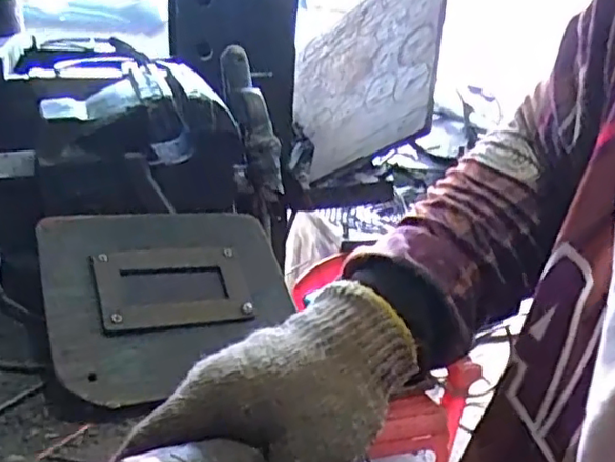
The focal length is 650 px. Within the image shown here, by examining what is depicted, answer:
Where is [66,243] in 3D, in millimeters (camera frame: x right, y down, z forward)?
(-209, 11, 565)

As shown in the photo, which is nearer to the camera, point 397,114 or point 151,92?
point 151,92

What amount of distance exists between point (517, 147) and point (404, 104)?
30.89 inches

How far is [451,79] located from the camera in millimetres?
1487

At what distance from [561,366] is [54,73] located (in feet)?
3.771

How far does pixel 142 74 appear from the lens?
0.641m

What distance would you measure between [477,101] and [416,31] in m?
0.360

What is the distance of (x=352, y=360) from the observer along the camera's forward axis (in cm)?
30.7

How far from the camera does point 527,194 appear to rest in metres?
0.375

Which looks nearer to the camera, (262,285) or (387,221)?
(262,285)

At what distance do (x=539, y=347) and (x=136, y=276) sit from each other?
0.378 meters

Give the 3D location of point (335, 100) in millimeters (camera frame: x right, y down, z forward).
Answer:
(60, -274, 1365)

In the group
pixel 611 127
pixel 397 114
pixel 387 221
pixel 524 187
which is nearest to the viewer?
pixel 611 127

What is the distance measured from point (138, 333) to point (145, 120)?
0.193 meters

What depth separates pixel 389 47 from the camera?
4.196 feet

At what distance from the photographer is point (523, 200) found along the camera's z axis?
1.229 feet

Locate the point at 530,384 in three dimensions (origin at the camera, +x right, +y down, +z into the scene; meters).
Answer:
(0.101, 0.069, 0.295)

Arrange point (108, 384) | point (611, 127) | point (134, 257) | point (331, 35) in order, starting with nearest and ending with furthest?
point (611, 127) → point (108, 384) → point (134, 257) → point (331, 35)

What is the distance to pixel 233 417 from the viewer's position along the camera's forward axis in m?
0.287

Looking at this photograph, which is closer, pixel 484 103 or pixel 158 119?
pixel 158 119

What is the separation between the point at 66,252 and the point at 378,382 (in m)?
0.352

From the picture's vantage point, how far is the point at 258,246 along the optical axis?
0.645m

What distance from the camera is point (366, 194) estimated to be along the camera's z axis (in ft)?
4.561
